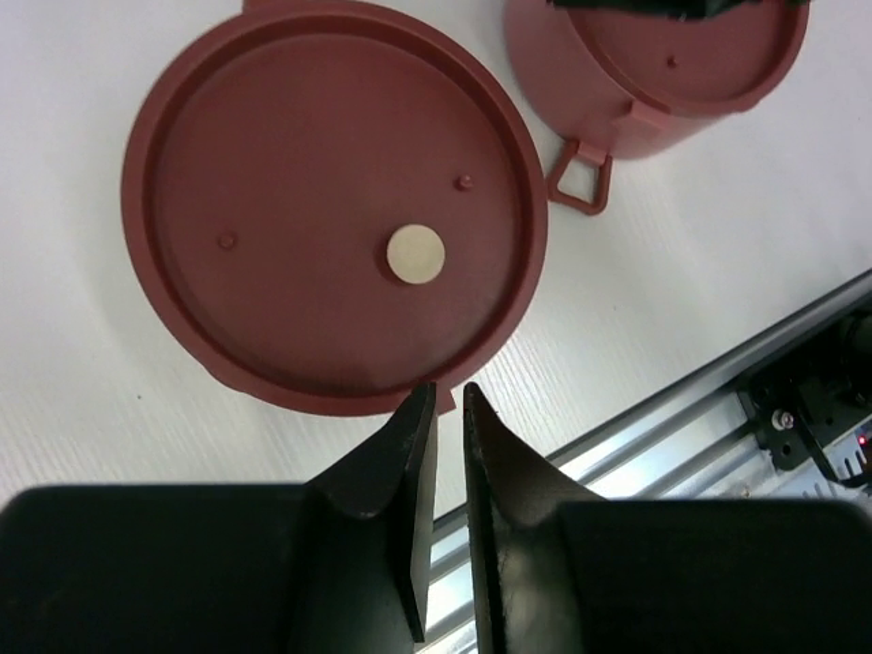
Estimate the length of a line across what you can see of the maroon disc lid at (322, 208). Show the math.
Actual size: about 14.4 cm
Edges: (123, 208), (545, 208)
Size in the image = 545 - 123 = 422 px
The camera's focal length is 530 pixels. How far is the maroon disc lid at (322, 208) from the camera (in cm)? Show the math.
Distance from the camera = focal length * actual size / size in the image = 530 * 14.4 / 422 = 18.1 cm
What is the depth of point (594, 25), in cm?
25.0
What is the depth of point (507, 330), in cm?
19.8
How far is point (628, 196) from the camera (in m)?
0.33
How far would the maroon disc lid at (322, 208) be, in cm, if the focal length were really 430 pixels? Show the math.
Distance from the camera = focal length * actual size / size in the image = 430 * 14.4 / 422 = 14.7 cm
